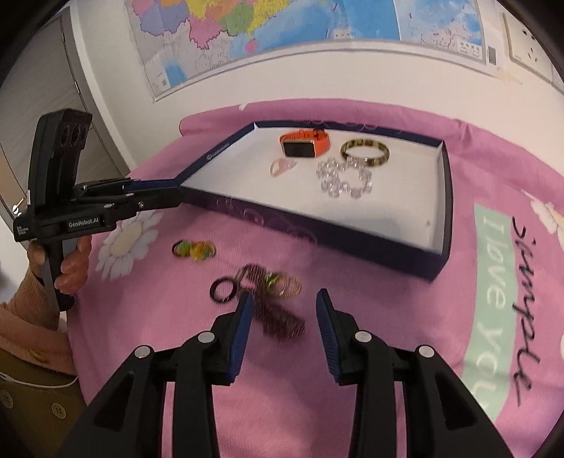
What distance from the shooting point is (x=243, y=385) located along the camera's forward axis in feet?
0.36

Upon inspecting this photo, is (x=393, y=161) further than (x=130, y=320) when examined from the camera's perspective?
Yes

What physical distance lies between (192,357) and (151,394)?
0.071 feet

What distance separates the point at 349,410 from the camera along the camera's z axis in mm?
89

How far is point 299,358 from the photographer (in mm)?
117

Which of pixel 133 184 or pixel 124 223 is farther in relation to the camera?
pixel 124 223

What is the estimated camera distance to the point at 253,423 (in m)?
0.09

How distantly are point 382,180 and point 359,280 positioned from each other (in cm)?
12.1

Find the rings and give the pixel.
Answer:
[269, 284]

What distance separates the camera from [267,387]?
108 mm

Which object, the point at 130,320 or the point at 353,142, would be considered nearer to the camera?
the point at 130,320

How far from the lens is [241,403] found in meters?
0.10

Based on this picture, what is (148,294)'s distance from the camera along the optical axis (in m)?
0.17

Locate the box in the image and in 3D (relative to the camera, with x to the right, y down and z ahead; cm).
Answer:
[370, 243], at (5.7, 0.0, 13.3)

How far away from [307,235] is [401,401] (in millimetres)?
134

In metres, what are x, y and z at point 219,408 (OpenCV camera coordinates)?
(-0.040, 0.103, 0.102)

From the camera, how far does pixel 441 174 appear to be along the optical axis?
7.05 inches

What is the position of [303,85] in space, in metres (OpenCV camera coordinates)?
(0.037, -0.292, 0.317)

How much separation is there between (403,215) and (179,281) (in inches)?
8.12
